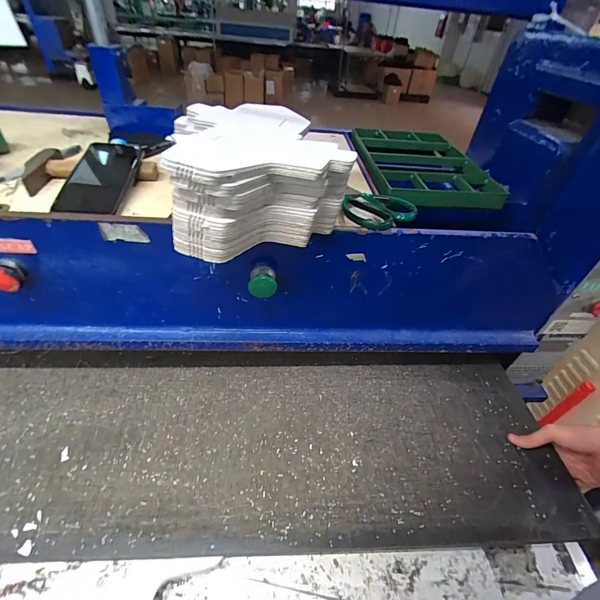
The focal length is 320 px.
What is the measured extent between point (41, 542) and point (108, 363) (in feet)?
0.87

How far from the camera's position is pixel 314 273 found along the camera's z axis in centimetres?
46.1

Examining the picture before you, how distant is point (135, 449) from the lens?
489 mm

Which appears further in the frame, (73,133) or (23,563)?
(73,133)

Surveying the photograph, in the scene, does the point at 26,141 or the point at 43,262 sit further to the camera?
the point at 26,141

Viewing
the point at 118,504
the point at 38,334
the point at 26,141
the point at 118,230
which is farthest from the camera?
the point at 26,141

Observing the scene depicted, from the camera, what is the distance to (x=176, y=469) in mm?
472

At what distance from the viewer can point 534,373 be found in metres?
0.67

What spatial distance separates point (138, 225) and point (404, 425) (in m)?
0.49

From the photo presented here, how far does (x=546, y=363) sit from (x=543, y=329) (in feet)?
0.38

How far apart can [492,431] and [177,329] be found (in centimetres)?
53.1

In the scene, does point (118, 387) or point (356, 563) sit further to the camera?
point (118, 387)

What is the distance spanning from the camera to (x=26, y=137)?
56.2cm

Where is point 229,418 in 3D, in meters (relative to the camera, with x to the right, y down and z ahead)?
(-0.116, 0.194, 0.529)

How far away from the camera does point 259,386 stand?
0.57 meters

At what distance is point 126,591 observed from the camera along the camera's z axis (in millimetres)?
380

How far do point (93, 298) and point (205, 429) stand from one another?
0.26 m

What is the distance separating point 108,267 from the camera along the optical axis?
0.43 m

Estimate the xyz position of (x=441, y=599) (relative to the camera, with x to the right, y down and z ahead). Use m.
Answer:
(0.185, 0.392, 0.424)

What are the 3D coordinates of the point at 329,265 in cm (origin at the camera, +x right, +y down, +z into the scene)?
(4.1, -4.8, 45.0)

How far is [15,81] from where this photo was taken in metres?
0.66

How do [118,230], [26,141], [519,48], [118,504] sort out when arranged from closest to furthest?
[118,230]
[118,504]
[26,141]
[519,48]

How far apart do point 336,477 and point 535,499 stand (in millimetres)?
277
